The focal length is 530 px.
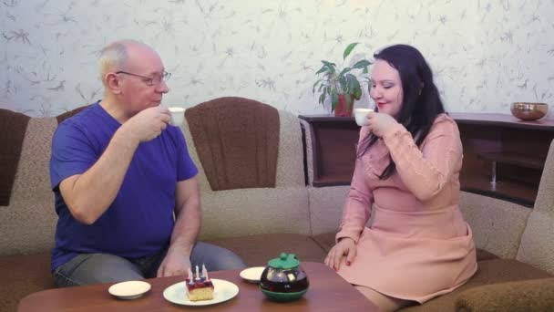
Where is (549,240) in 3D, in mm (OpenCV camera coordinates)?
(1018, 315, 1980)

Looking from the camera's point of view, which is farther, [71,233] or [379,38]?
[379,38]

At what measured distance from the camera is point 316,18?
2953mm

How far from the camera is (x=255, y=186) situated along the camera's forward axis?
2615 millimetres

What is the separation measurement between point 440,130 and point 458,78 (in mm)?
1473

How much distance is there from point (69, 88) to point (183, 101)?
0.56 meters

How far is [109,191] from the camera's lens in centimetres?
153

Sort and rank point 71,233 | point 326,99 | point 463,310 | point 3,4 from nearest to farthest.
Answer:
point 463,310 < point 71,233 < point 3,4 < point 326,99

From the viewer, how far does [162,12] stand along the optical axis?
2.69 m

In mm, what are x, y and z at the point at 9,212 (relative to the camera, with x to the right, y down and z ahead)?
(-1125, 236, 2232)

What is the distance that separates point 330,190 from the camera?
2.66m

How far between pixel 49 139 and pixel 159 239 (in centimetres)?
86

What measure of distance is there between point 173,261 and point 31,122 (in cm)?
108

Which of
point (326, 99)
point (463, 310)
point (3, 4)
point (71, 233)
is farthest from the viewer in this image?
point (326, 99)

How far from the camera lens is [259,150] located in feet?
8.61

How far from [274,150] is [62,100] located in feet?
3.50

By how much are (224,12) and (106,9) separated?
59cm

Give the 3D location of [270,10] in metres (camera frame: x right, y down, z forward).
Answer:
(-0.04, -0.78, 2.87)

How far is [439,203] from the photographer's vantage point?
184cm

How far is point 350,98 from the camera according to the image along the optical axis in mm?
2781

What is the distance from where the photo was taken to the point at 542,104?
93.0 inches

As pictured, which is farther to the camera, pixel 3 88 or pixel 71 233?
pixel 3 88

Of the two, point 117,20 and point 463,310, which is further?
point 117,20
